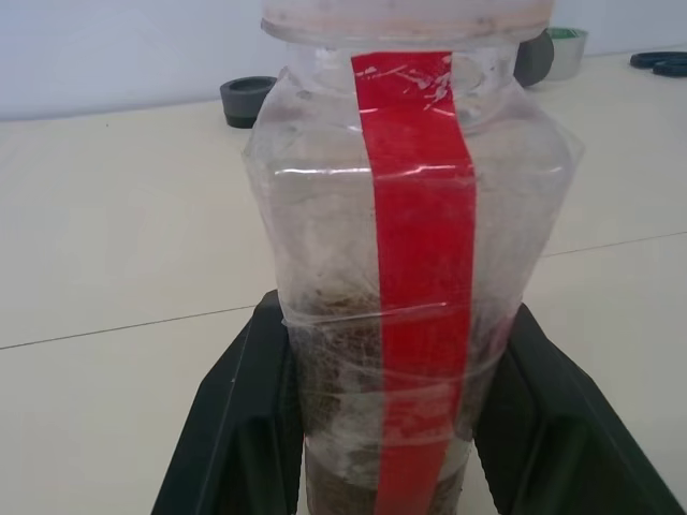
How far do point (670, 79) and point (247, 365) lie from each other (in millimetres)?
619

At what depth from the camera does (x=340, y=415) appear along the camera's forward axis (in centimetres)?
6.6

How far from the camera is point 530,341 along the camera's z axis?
0.067m

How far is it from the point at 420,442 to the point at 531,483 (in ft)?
0.056

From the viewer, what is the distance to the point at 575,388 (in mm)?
62

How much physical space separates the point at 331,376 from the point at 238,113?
427 mm

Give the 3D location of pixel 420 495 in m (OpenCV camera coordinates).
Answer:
(0.013, 0.040, 0.072)

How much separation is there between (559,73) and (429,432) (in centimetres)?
56.0

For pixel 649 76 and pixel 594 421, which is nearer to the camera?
pixel 594 421

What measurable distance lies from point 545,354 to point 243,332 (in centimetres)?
4.8

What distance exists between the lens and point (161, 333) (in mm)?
212

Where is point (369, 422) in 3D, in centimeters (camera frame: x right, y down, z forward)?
(0.4, 2.5, 6.5)

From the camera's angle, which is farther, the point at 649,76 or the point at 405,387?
the point at 649,76

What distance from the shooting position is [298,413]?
70 millimetres

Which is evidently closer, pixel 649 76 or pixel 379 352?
pixel 379 352

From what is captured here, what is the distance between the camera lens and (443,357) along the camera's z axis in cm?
6.1

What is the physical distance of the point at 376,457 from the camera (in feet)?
0.223

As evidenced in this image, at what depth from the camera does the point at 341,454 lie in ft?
0.231

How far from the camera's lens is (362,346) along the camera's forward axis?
0.060 m

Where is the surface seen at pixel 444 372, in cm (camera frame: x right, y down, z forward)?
(1.5, 1.6, 6.2)
